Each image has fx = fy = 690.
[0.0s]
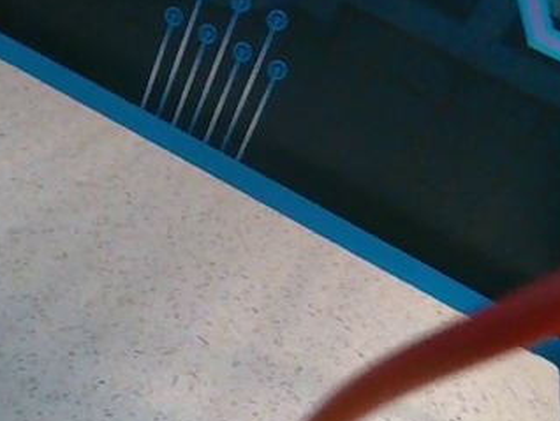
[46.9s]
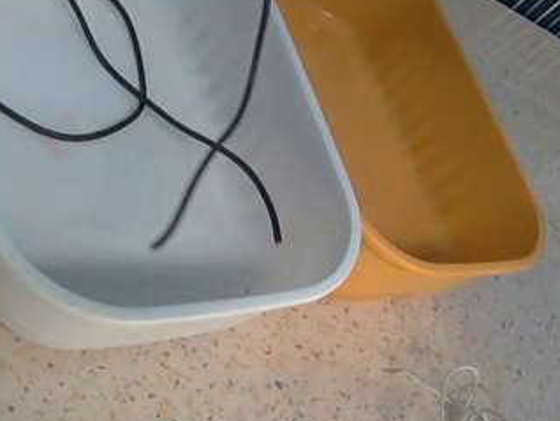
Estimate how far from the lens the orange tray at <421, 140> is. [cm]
Approximately 46.5 cm.
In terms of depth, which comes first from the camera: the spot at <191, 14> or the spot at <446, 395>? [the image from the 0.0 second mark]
The spot at <446, 395>.
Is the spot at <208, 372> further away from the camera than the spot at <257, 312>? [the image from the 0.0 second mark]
No.
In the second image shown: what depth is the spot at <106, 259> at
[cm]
Approximately 29.0 cm.
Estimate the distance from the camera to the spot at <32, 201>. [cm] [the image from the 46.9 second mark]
Approximately 28.3 cm.
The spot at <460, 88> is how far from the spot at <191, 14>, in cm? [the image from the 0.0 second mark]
Approximately 24.8 cm.
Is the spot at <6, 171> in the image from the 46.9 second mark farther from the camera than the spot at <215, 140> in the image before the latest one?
No.
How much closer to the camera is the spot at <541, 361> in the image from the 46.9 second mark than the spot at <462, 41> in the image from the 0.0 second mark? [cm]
12.5 cm.
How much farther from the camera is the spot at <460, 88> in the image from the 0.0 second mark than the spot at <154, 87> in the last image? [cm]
23.4 cm.
